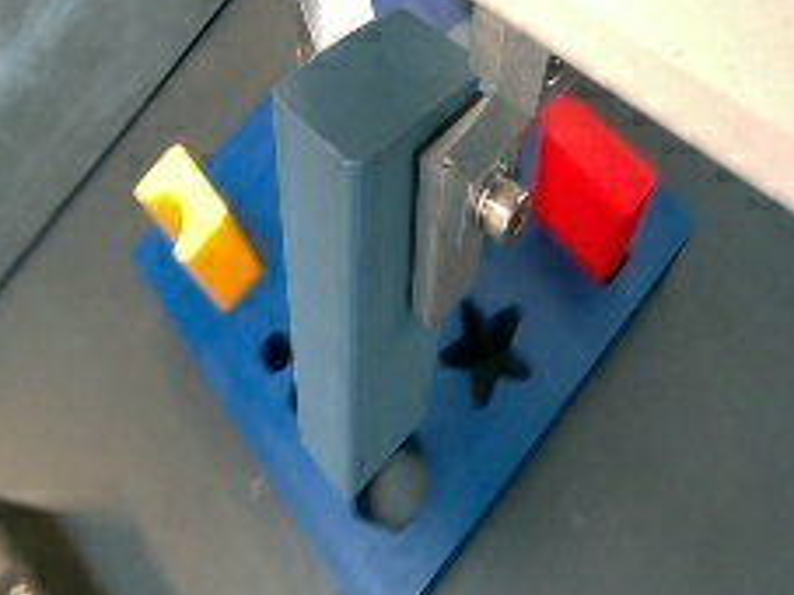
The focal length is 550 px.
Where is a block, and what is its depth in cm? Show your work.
Pixel: (208, 243)
Edges: (176, 245), (228, 210)
Size in the image = sqrt((228 - 176)**2 + (245 - 210)**2) = 63 px
Physical size ~ 2.9 cm
Depth = focal length * physical size / size in the image = 550 * 2.9 / 63 = 25.3 cm
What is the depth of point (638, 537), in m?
0.291
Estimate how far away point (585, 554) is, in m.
0.293
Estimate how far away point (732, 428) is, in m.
0.296
